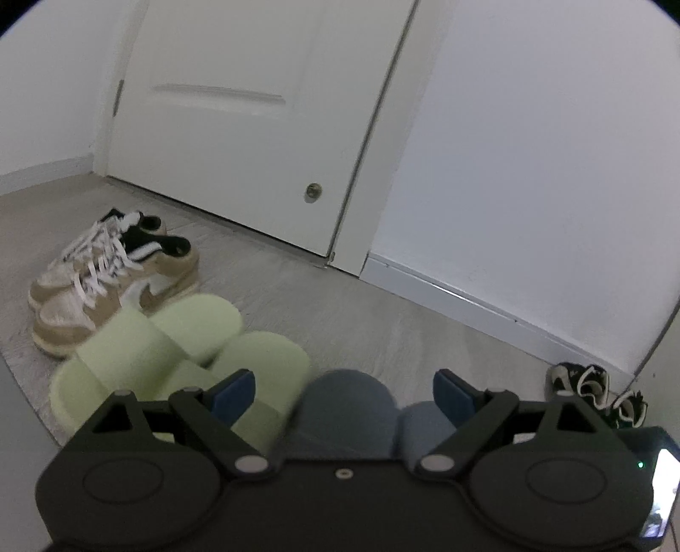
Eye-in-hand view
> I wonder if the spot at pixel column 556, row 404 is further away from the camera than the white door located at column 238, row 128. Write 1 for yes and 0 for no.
0
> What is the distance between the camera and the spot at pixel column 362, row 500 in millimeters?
49
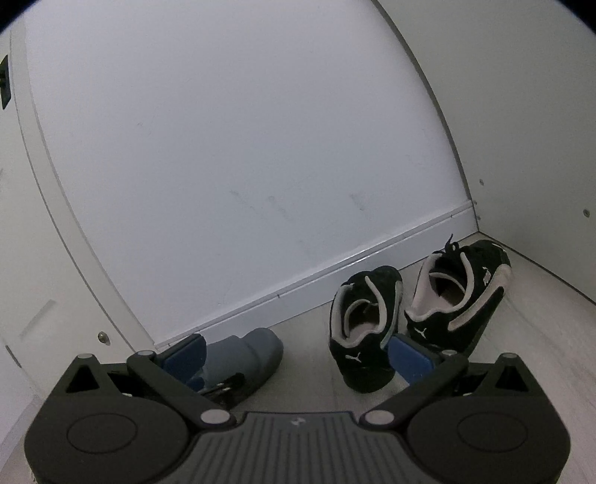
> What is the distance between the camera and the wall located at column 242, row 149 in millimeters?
422
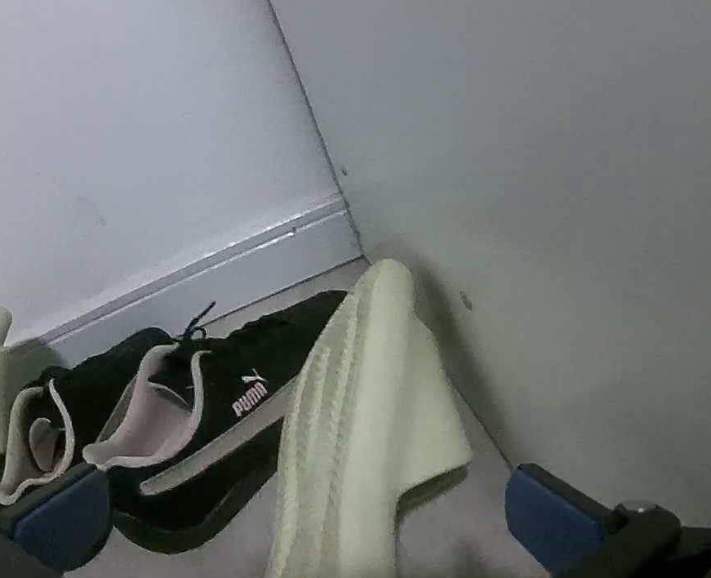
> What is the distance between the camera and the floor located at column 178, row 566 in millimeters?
334
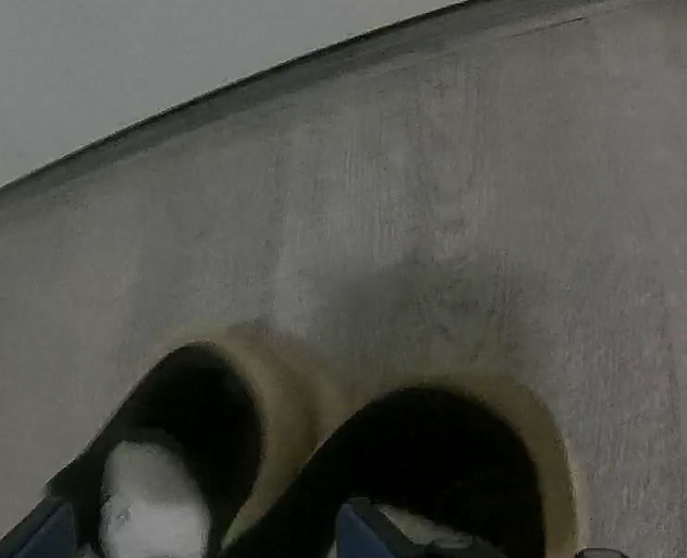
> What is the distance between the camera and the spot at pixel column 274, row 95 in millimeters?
424
